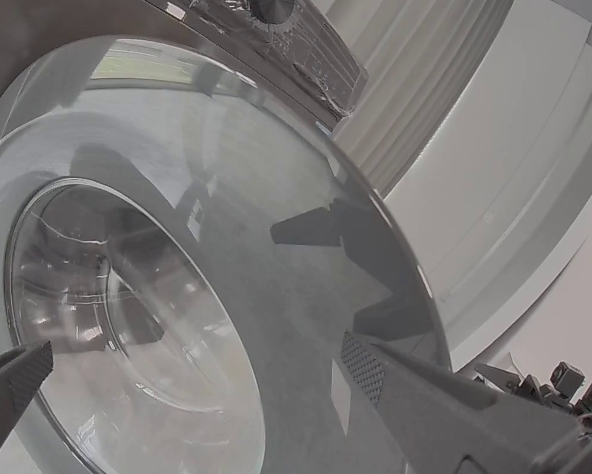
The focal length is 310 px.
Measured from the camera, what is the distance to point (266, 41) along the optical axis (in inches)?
12.76

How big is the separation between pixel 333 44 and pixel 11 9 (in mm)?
417

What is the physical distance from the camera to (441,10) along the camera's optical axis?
1300 millimetres

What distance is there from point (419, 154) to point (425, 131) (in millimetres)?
298

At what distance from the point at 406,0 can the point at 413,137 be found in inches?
45.88

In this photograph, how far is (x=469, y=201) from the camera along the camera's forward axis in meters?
2.441

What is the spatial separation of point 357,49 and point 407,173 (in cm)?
166.4

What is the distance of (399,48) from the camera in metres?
1.293

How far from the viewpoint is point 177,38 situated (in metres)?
0.257

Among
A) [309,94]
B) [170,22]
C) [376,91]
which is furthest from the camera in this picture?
[376,91]

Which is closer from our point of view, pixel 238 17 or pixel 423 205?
pixel 238 17

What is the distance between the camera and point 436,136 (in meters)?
2.460

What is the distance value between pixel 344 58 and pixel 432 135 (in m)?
2.330

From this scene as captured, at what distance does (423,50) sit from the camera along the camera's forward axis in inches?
56.82

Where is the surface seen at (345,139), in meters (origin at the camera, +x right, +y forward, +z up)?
(0.264, 1.549, 0.481)

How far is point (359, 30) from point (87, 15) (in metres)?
1.093

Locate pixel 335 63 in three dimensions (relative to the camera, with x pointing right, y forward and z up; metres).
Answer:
(0.075, 0.443, 0.261)

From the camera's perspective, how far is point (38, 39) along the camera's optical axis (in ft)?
0.543

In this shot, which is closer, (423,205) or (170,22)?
(170,22)

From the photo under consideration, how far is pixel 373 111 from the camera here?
5.041 ft

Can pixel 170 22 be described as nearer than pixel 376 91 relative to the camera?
Yes

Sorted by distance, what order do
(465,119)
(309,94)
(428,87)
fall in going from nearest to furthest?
(309,94)
(428,87)
(465,119)

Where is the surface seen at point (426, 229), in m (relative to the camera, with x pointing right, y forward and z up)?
(1.094, 2.634, 0.041)
